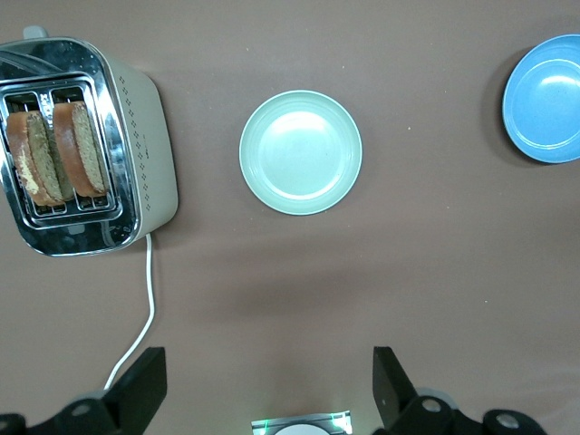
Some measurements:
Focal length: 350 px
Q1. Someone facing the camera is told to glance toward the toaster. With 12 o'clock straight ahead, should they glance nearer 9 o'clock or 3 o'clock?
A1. 3 o'clock

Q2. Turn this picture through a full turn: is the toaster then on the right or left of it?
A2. left

